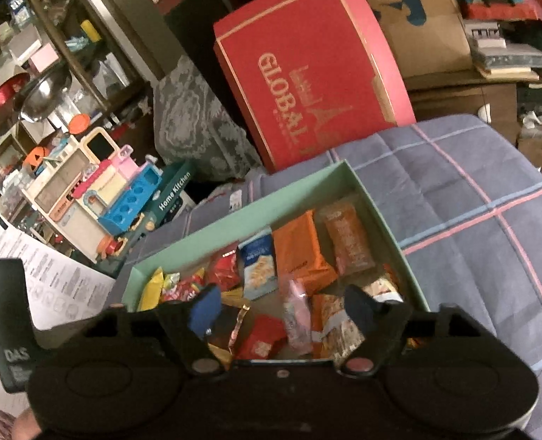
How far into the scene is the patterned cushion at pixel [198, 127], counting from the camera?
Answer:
Approximately 91.6 cm.
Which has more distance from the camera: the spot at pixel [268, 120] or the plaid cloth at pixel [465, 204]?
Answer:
The spot at pixel [268, 120].
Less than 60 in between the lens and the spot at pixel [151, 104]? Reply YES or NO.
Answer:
YES.
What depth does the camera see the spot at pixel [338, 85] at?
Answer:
Approximately 44.3 cm.
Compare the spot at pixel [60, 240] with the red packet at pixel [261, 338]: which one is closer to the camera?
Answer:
The red packet at pixel [261, 338].
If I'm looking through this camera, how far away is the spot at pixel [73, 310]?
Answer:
Approximately 51.3 cm.
